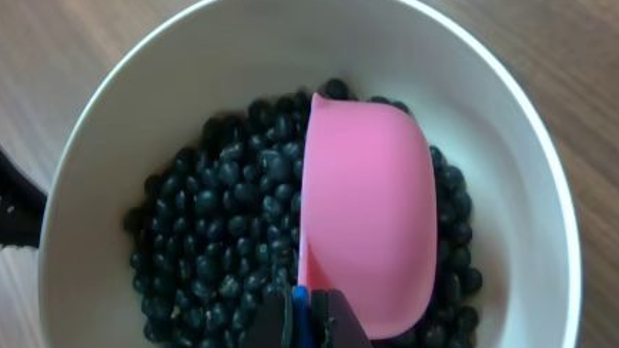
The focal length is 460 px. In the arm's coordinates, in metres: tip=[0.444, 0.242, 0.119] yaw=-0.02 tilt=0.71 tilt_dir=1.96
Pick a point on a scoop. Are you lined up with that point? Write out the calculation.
Scoop: pixel (370, 216)
Spot straight below the gripper: (306, 312)
Gap right in the picture ~ 0.008 m
Gap up in the picture ~ 0.021 m
Picture right, in the arm's axes = (cos(yaw), sin(yaw)) = (cos(-0.02), sin(-0.02)) = (1.000, -0.020)
Picture up, in the arm's axes = (-sin(yaw), cos(yaw)) = (0.020, 1.000)
Move = gap right * picture right + gap up * picture up = 0.008 * (1.000, -0.020) + 0.021 * (0.020, 1.000) = (0.008, 0.021) m
New position = tip + move = (0.444, 0.242) + (0.008, 0.021) = (0.452, 0.263) m
Distance to move = sqrt(0.008**2 + 0.021**2) = 0.022 m
Lined up (within 0.02 m)? 0.022 >= 0.02, so no
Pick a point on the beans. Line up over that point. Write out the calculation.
Beans: pixel (211, 260)
Spot straight below the gripper: (306, 312)
Gap right in the picture ~ -0.060 m
Gap up in the picture ~ 0.007 m
Picture right, in the arm's axes = (cos(yaw), sin(yaw)) = (cos(-0.02), sin(-0.02)) = (1.000, -0.020)
Picture up, in the arm's axes = (-sin(yaw), cos(yaw)) = (0.020, 1.000)
Move = gap right * picture right + gap up * picture up = -0.060 * (1.000, -0.020) + 0.007 * (0.020, 1.000) = (-0.060, 0.008) m
New position = tip + move = (0.444, 0.242) + (-0.060, 0.008) = (0.384, 0.250) m
Distance to move = sqrt((-0.060)**2 + 0.008**2) = 0.061 m
Lined up already (within 0.02 m)? 0.061 >= 0.02, so no
